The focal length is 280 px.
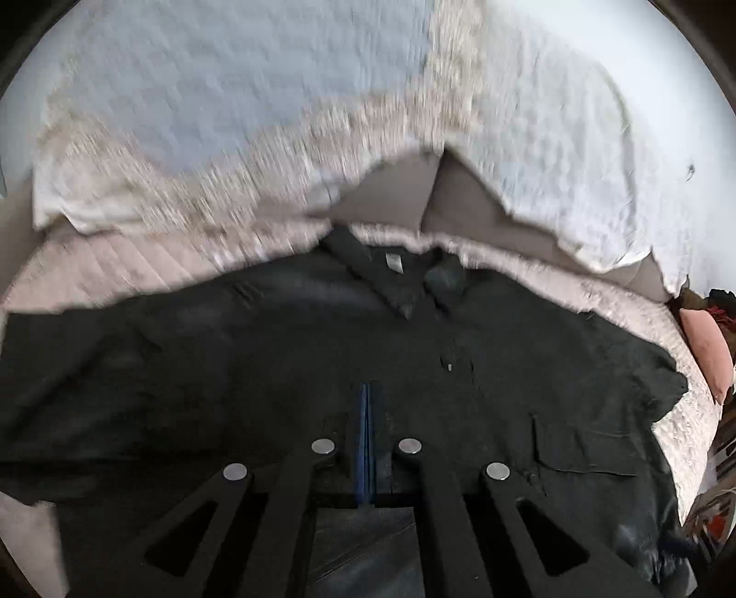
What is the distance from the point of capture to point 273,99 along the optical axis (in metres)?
0.256

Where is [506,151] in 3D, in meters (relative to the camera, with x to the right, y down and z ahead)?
(0.229, -0.262, 0.360)

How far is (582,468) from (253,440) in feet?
0.909

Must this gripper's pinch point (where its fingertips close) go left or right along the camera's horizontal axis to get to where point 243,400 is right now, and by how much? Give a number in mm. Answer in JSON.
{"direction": "left", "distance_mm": 75}

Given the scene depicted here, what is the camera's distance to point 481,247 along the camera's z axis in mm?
450

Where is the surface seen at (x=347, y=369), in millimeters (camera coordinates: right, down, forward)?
(-12, 39, 199)

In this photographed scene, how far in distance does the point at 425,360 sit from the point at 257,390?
134mm

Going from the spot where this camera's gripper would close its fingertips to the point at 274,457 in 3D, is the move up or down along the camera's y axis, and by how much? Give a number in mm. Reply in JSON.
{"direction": "down", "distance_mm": 45}

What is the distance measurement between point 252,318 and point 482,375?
20.1 centimetres

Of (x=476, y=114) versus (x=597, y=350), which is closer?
(x=597, y=350)

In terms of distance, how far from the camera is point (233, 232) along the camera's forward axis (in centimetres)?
31.8

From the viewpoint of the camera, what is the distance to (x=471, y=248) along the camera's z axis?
438 mm

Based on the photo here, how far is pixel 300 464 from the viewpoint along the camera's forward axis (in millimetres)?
68

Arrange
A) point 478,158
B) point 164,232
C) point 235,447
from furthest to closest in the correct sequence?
point 478,158 > point 164,232 > point 235,447

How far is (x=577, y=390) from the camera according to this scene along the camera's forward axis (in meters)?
0.241

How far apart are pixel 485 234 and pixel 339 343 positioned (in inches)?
14.30

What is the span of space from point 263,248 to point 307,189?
0.095m

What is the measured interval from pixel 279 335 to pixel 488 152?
40.9cm

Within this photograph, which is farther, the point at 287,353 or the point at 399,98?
the point at 399,98

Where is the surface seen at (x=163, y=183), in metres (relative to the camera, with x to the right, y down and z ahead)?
(-0.256, -0.168, 0.267)

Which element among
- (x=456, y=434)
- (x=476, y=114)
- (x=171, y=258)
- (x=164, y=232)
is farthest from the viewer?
(x=476, y=114)

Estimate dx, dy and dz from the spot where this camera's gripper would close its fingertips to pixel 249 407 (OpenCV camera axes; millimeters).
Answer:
(-70, 22, 26)

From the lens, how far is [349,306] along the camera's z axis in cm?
24.7

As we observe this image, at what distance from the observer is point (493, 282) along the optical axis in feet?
1.155

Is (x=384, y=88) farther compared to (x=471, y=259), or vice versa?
(x=471, y=259)

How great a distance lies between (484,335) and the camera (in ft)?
0.909

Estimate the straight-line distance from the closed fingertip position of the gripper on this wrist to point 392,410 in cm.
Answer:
6.9
